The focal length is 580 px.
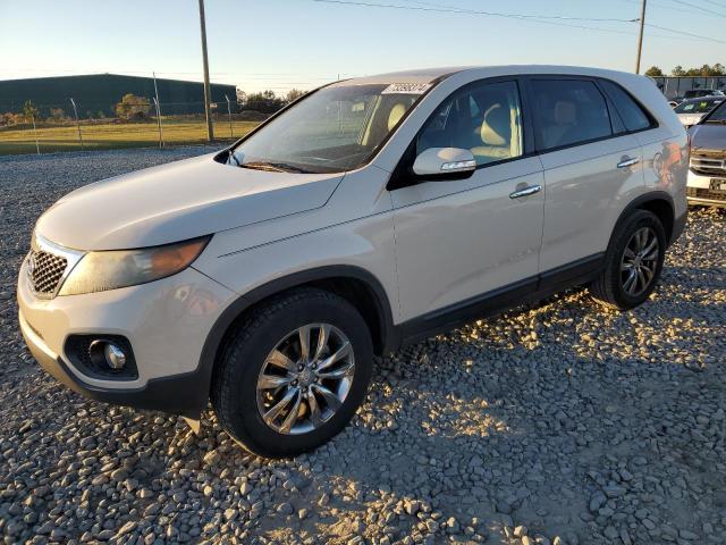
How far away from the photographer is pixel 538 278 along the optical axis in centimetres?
371

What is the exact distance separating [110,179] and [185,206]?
133 cm

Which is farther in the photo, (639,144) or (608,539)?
(639,144)

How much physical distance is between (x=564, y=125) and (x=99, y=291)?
2.99m

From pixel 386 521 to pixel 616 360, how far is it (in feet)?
6.92

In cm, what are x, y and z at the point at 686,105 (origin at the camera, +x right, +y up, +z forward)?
(966, 499, 1720)

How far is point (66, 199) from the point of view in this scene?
3250mm

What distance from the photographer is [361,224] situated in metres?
2.78

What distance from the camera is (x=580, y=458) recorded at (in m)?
2.79

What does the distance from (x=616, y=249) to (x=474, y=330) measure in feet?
3.92

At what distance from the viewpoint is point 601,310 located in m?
4.54

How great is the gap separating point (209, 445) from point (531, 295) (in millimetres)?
2164

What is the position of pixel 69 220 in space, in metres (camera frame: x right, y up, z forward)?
(-1.40, 0.25, 2.76)

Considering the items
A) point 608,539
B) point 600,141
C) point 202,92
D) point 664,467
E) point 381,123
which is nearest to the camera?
point 608,539

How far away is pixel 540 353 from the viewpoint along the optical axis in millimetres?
3857

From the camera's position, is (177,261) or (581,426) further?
(581,426)

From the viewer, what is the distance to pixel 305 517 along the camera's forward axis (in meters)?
2.46

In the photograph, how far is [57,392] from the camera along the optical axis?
3475 millimetres

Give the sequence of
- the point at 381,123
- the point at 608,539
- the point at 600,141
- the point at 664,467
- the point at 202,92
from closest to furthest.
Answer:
the point at 608,539
the point at 664,467
the point at 381,123
the point at 600,141
the point at 202,92

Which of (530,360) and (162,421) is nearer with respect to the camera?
(162,421)

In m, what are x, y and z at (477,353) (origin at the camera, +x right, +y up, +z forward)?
(0.76, -0.54, 3.85)

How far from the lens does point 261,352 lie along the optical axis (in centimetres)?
255

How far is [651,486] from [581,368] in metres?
1.16
